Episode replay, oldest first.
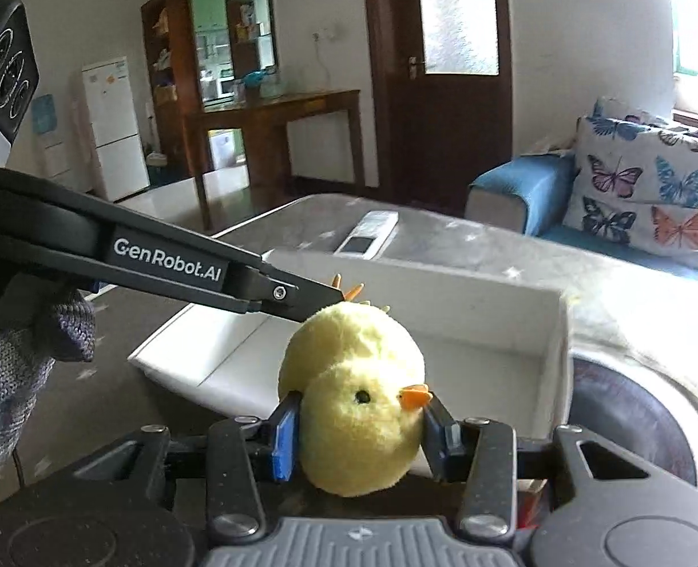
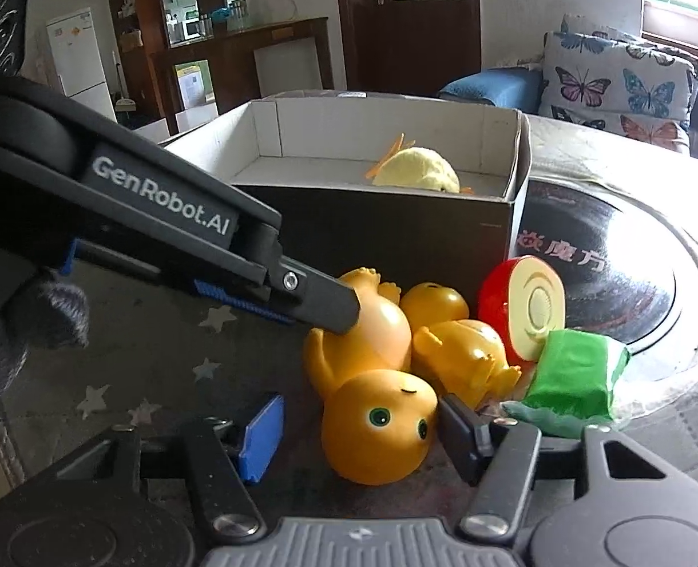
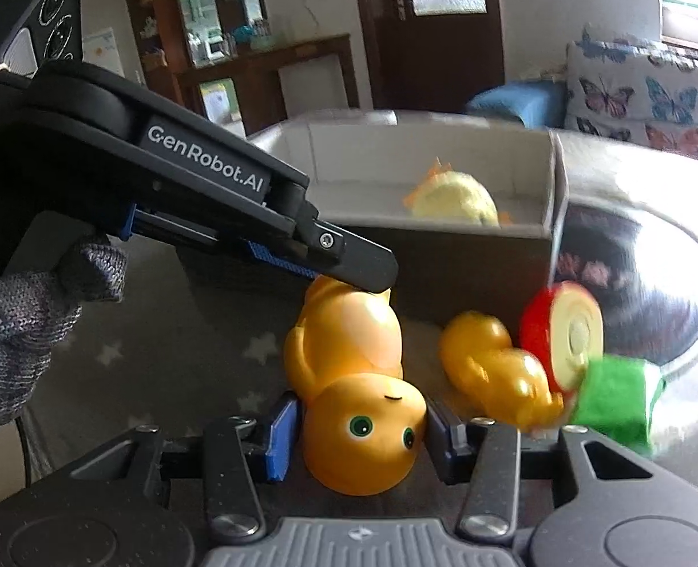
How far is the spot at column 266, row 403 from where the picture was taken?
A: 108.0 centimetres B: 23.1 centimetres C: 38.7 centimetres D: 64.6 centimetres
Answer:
B
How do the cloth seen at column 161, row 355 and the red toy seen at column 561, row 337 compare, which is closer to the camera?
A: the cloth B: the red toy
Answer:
B
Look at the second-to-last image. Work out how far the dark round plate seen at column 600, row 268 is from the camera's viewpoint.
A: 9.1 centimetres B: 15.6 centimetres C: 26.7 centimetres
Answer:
C
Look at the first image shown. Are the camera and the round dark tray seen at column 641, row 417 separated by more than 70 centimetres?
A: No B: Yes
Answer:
A
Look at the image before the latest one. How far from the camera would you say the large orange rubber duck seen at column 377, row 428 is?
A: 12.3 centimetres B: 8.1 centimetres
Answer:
A
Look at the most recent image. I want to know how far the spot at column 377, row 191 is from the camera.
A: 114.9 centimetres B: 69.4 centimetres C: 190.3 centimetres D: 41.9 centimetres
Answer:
D
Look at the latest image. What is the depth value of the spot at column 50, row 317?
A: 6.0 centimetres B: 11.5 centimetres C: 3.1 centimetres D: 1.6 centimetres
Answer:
B
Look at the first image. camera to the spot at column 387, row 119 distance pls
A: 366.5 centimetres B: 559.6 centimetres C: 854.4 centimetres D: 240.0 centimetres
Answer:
D
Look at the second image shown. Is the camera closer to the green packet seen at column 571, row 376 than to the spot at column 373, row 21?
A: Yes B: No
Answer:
A
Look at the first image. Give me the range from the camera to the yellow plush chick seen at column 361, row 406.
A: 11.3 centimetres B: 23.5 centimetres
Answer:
A
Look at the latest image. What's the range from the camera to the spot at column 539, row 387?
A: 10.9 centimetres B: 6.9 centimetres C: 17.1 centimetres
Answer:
C
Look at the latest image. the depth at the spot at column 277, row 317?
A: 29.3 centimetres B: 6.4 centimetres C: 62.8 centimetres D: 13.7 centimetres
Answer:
A
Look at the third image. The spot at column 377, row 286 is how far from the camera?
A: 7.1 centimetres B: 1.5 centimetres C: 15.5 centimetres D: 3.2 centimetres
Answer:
C
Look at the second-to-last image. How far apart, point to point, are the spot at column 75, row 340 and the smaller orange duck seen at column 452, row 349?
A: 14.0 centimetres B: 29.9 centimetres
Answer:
A
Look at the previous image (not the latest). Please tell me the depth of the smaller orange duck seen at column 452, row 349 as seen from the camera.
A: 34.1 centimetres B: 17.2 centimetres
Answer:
B
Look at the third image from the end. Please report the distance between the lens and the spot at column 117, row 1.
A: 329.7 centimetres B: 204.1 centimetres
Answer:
A
